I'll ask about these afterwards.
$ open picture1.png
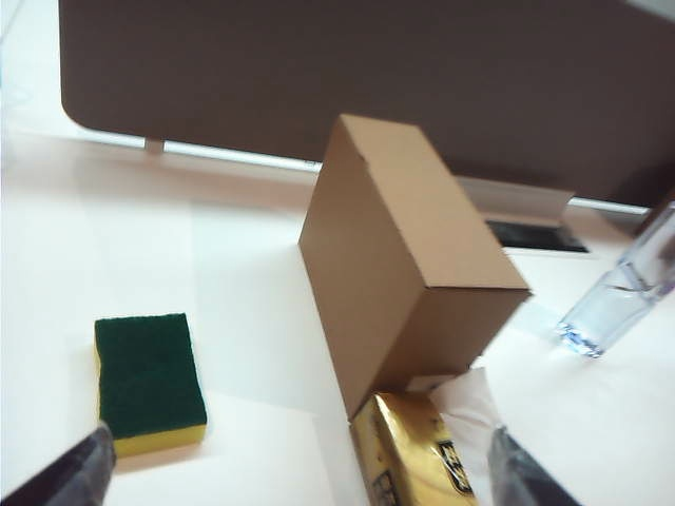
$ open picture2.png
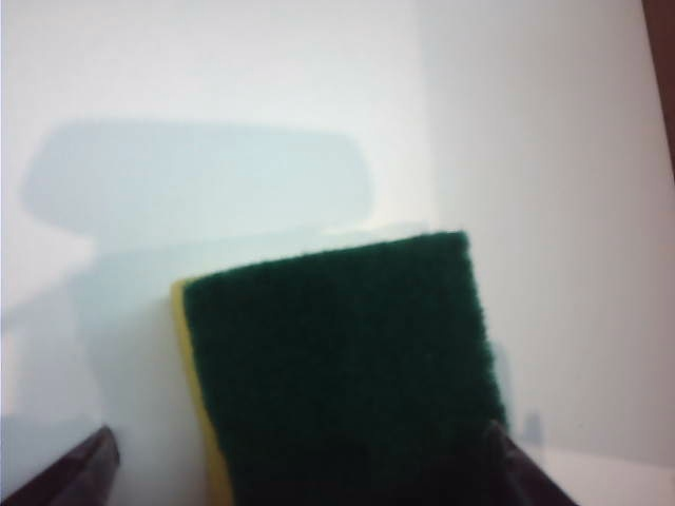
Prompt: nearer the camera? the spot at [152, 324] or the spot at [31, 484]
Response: the spot at [31, 484]

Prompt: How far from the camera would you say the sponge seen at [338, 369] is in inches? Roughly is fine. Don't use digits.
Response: four inches

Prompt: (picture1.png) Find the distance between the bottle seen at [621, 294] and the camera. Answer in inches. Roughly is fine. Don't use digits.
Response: twenty-one inches

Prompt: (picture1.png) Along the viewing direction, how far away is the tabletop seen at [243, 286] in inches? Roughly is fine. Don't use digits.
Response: twenty inches

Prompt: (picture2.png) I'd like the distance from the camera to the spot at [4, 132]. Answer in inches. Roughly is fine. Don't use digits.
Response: four inches

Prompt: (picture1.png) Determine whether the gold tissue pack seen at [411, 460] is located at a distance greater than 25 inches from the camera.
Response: no

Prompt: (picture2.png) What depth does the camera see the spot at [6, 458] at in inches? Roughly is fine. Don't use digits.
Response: four inches

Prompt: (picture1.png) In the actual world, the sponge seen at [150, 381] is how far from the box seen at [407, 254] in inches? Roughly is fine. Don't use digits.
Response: eight inches

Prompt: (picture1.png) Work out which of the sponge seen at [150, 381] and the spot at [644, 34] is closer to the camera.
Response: the sponge seen at [150, 381]

